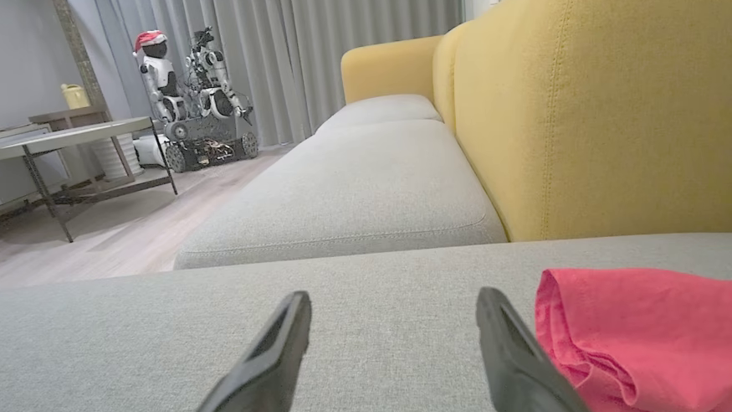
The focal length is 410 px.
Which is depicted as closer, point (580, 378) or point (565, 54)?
point (580, 378)

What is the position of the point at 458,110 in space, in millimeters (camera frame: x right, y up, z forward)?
(299, 303, 1382)

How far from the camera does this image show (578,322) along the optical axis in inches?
9.19

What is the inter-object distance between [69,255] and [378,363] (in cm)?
201.6

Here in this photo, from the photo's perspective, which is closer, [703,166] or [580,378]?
[580,378]

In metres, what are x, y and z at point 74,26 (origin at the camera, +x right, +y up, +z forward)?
(-2.066, 1.264, 3.188)

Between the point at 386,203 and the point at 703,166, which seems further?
the point at 386,203

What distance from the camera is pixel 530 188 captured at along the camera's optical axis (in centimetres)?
57.9

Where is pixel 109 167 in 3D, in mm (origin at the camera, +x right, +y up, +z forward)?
(-1943, 285, 3277)

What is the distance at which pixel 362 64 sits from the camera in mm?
2928

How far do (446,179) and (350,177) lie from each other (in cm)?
18.9

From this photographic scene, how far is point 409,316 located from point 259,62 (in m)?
3.822

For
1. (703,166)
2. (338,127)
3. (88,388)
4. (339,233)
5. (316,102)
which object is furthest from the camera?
(316,102)

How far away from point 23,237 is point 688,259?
2.775m

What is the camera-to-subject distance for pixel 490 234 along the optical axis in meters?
0.639

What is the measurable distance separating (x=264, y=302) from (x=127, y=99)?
13.336 feet

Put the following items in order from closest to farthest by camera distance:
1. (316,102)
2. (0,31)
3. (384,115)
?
(384,115), (0,31), (316,102)

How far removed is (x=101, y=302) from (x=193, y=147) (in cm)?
312.6

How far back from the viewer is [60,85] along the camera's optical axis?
3192mm

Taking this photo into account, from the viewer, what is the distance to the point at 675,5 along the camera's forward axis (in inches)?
18.00

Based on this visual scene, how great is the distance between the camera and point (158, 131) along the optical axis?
11.688ft

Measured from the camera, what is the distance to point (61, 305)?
459 mm

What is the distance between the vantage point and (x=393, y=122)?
1.566 metres
